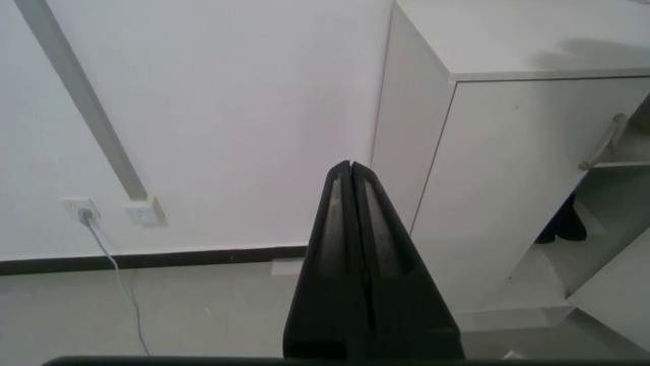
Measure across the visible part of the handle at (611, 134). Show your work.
True span ≈ 8.9 cm
Edge pixels: (586, 170), (625, 116)
Span in pixels = √((625 - 586)² + (170 - 116)²) = 67 px
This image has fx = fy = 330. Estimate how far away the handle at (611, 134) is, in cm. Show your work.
Distance = focal length · true span / span in pixels = 330 · 8.9 / 67 = 43.8 cm
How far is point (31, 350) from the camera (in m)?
0.90
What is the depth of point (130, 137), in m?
0.74
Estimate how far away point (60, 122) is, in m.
0.70
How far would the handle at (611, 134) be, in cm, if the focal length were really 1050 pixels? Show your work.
Distance = focal length · true span / span in pixels = 1050 · 8.9 / 67 = 139.5 cm
